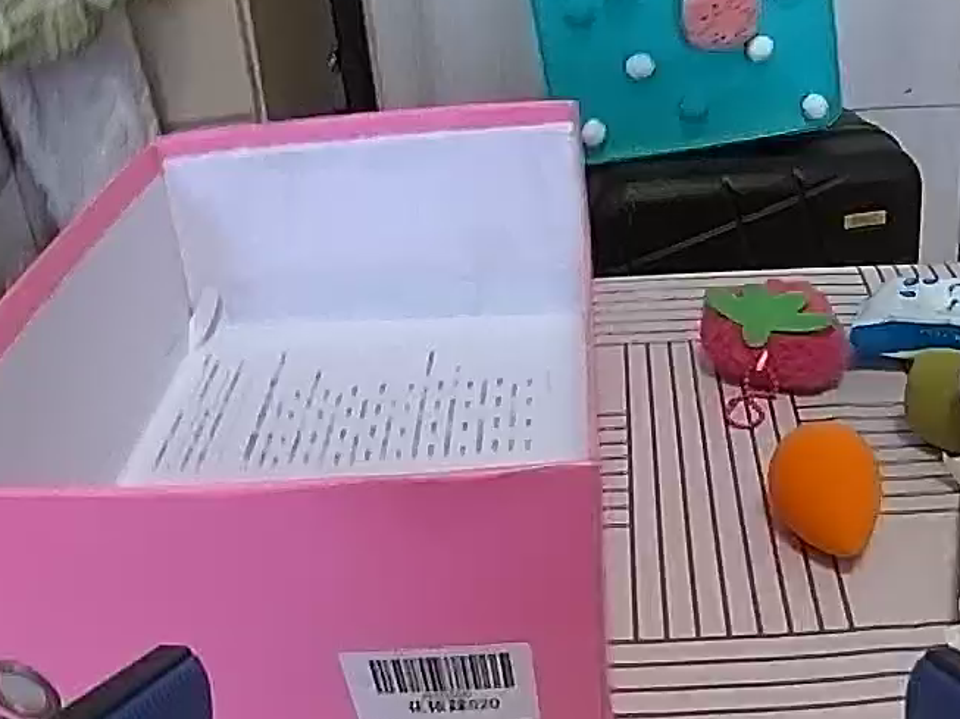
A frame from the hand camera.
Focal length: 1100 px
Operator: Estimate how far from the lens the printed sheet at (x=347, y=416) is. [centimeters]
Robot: 45.0 centimeters.
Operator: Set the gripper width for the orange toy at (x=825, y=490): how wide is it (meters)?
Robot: 0.041 meters.
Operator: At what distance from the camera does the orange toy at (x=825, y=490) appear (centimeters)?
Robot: 34.9 centimeters.
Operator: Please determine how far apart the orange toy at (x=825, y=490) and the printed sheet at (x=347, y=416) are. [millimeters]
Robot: 202 millimeters.
